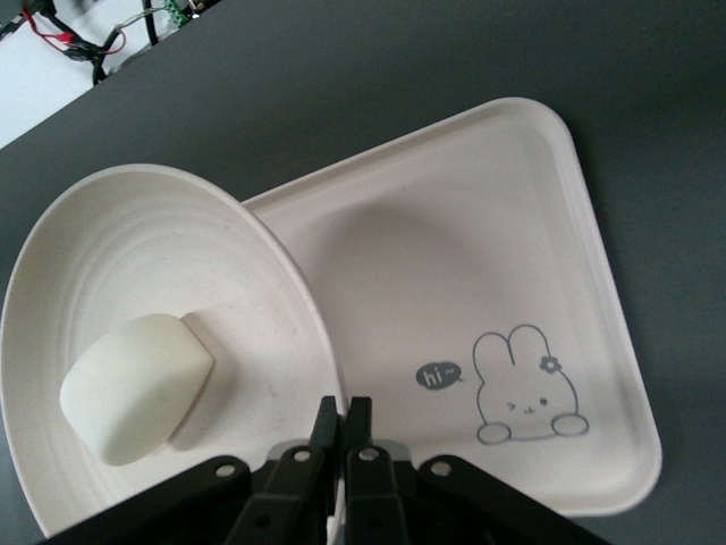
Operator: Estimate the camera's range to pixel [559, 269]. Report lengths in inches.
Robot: 9.1
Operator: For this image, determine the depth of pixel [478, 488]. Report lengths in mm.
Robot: 103
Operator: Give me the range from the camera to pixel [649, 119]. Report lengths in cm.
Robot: 21.8
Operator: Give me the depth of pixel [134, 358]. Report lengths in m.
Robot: 0.176
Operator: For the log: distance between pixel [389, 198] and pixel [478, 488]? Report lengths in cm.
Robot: 19.3
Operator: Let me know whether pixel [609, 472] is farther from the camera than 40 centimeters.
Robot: no
